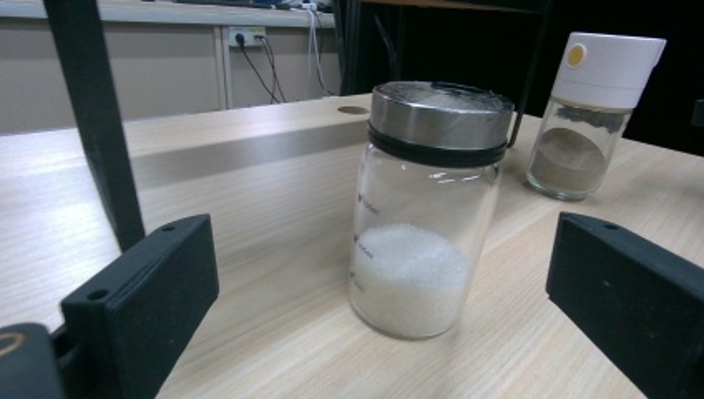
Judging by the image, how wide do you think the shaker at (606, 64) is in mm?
80mm

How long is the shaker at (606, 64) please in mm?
168mm

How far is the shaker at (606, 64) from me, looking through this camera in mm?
353mm

